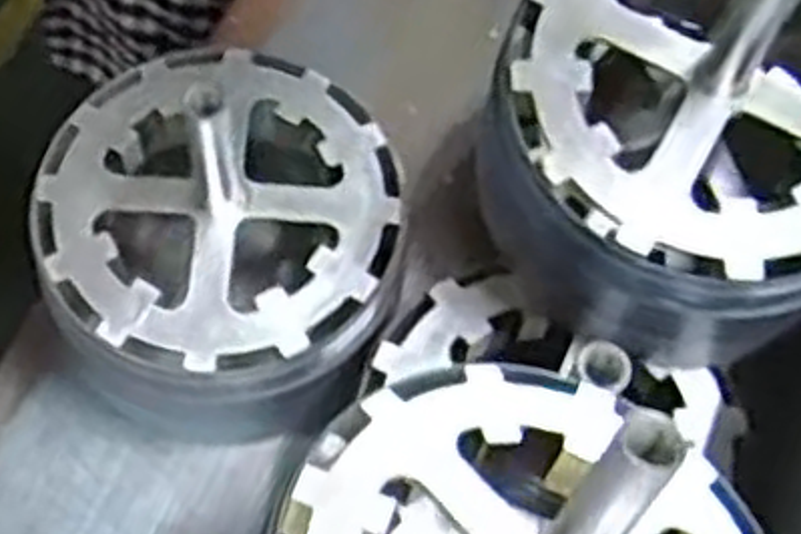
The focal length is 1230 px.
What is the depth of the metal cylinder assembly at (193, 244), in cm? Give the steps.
Endpoints: (215, 49), (215, 442)
Actual span: about 14.6 cm
Span in the image = 442 - 49 = 393 px
Depth = focal length * actual span / span in the image = 1230 * 14.6 / 393 = 45.7 cm
